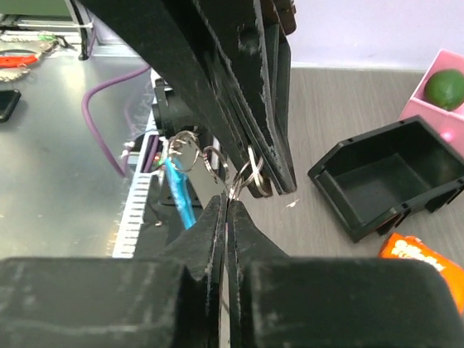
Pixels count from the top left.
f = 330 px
Would you say the claw sits to the right of the orange packet?
1. Yes
2. No

2

Judging by the picture, is the gripper right of the black bin at x=395, y=171 or left of it?
1. left
2. right

1

Does the orange packet need to move down or up in the image so that it reaches the black bin at x=395, y=171?
1. up
2. down

1

